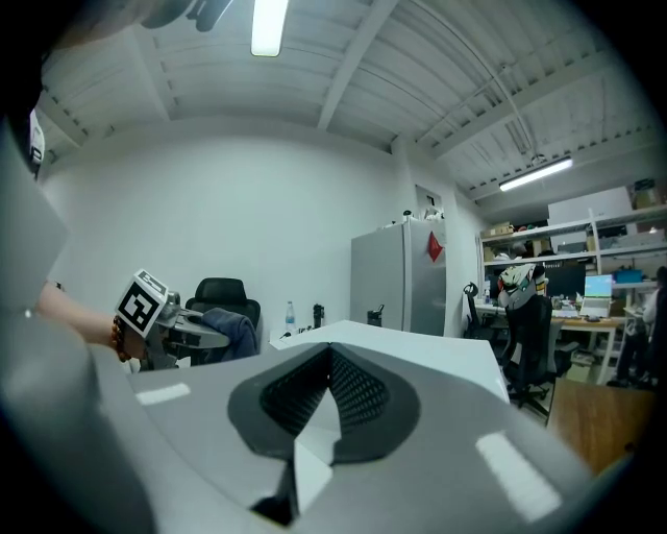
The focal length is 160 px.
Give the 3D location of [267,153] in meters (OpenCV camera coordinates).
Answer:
(-0.587, -0.994, 1.174)

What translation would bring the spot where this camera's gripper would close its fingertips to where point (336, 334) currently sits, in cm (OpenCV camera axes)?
(1.6, 14.1, 31.1)

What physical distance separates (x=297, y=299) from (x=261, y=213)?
739 millimetres

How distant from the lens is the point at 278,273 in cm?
115.9

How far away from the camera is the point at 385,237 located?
963 millimetres

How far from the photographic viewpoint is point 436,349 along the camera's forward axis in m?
0.287

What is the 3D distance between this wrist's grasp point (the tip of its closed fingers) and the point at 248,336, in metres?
0.211

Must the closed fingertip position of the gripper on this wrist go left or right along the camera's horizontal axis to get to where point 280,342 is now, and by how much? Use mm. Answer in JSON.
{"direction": "left", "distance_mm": 118}

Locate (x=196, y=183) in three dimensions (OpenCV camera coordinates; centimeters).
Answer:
(-112.2, -67.3, 96.0)

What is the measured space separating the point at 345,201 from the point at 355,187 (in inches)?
8.57

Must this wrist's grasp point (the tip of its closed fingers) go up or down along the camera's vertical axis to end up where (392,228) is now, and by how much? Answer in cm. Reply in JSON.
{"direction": "up", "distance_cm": 27.2}

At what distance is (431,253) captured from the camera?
88.4 centimetres

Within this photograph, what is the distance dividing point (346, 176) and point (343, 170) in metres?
0.074

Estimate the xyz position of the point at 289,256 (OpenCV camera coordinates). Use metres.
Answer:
(-0.341, -0.069, 1.194)

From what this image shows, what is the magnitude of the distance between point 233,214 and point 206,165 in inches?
22.04

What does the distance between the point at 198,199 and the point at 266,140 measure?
811mm

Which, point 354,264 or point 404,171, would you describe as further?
point 404,171

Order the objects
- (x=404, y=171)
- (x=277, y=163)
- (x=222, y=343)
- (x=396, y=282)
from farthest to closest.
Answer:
(x=404, y=171) → (x=277, y=163) → (x=396, y=282) → (x=222, y=343)

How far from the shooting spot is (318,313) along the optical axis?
1185mm

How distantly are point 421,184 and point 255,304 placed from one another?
6.479ft

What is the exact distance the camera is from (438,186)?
1.609 metres

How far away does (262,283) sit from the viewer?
43.81 inches

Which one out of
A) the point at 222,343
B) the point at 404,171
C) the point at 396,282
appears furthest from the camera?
the point at 404,171

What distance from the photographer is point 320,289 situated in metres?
1.259

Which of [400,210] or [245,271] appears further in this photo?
[400,210]

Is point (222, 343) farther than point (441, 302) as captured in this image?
No

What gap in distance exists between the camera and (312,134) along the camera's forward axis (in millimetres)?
1335
